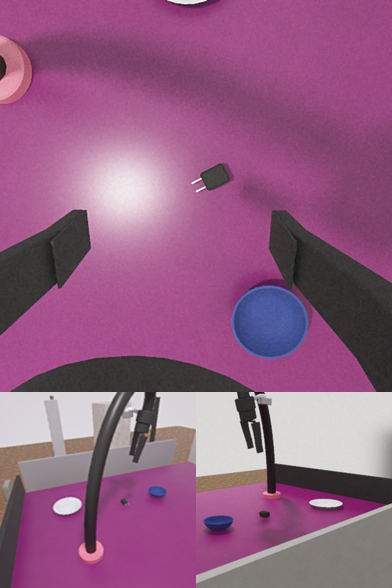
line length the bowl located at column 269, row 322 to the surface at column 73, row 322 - 29.0 centimetres
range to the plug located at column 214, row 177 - 39.4 centimetres
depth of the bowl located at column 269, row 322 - 41.8 centimetres
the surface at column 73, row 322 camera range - 44.4 centimetres
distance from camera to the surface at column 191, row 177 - 41.6 centimetres
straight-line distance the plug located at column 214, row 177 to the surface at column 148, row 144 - 10.6 centimetres
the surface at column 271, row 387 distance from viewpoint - 42.8 centimetres
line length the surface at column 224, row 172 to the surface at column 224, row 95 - 10.7 centimetres
